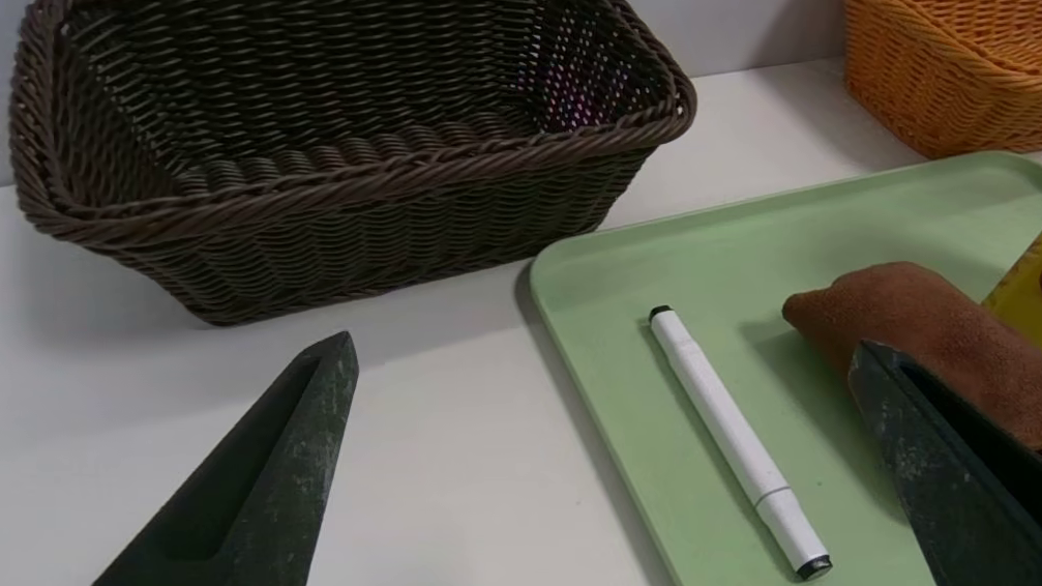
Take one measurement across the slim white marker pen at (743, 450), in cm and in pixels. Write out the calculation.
Physical size: about 14.9 cm
Opposite edges: (657, 306), (818, 575)
Size in the image = sqrt((818 - 657)^2 + (575 - 306)^2) = 313 px
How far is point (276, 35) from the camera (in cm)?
38.1
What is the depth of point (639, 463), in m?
0.307
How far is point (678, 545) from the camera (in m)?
0.283
